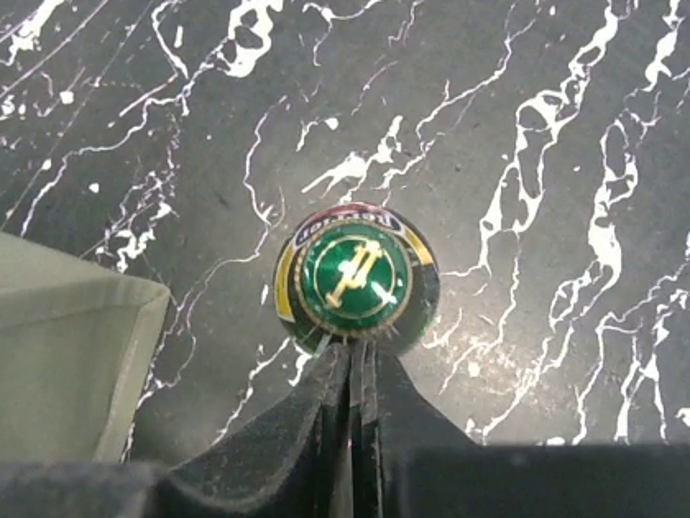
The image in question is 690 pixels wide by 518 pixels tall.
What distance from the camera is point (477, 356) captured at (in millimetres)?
333

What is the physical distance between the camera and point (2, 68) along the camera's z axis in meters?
0.343

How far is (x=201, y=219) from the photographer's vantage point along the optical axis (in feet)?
1.109

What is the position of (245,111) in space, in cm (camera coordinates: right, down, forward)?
(-5.1, -7.6, 34.1)

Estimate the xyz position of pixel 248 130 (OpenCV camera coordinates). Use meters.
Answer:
(-0.049, -0.066, 0.340)

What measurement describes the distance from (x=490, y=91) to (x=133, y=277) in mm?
206

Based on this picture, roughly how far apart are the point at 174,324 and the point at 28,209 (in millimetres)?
94

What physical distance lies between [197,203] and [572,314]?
8.02 inches

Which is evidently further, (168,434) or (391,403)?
(168,434)

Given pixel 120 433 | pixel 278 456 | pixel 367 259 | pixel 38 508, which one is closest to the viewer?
pixel 38 508

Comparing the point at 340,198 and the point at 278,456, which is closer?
the point at 278,456

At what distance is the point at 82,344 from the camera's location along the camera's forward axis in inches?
11.00

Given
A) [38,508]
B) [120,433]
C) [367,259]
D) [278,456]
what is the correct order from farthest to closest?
[120,433] → [367,259] → [278,456] → [38,508]

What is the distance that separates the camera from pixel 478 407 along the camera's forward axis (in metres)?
0.331

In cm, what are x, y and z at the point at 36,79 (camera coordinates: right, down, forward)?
(-15.7, -9.1, 34.3)

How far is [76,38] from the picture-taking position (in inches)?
13.54

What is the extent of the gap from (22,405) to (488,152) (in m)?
0.242

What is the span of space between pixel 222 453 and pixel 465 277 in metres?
0.264

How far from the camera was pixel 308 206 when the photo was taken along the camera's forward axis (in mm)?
338

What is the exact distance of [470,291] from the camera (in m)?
0.334

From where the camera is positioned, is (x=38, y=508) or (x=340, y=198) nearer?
(x=38, y=508)

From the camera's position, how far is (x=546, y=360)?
1.089 feet

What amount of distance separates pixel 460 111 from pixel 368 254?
212 millimetres
